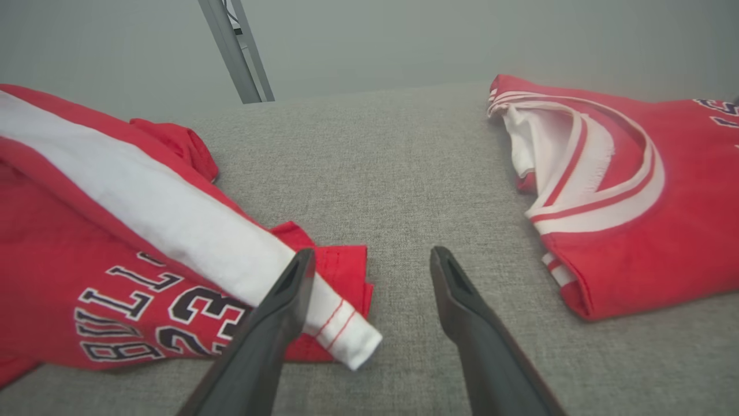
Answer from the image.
| viewer distance to point (298, 93) | 602mm |
| point (549, 196)–point (237, 366) distance | 146mm |
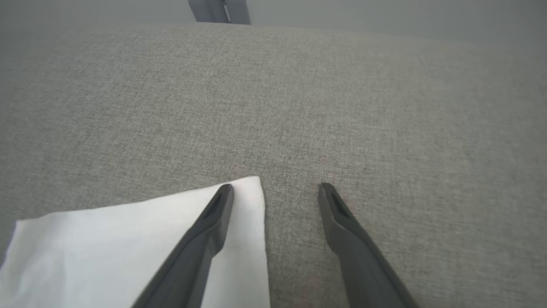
| viewer distance to point (221, 155) | 113mm |
| point (187, 280)–point (283, 108) distance | 97mm |
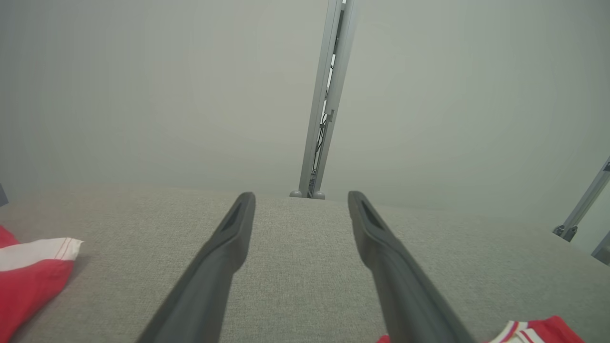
| viewer distance to point (453, 285) | 278mm |
| point (279, 216)–point (157, 269) distance | 178mm |
